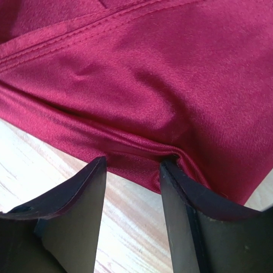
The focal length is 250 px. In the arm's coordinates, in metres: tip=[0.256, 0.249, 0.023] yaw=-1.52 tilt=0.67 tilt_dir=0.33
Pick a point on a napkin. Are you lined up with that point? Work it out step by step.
Napkin: pixel (180, 74)
Where the gripper would land if lowered vertically: (135, 161)
Error right in the image ≈ 0.027 m
Error up in the image ≈ 0.053 m
Image right, in the arm's axes = (cos(yaw), sin(yaw)) = (cos(-1.52), sin(-1.52)) = (0.051, -0.999)
Image up, in the arm's axes = (-sin(yaw), cos(yaw)) = (0.999, 0.051)
Move = error right × image right + error up × image up = 0.027 × (0.051, -0.999) + 0.053 × (0.999, 0.051) = (0.054, -0.024) m
Target = tip + move = (0.256, 0.249) + (0.054, -0.024) = (0.310, 0.225) m
Distance to move = √(0.054² + (-0.024)²) = 0.059 m
Lined up (within 0.02 m)? 0.059 ≥ 0.02, so no
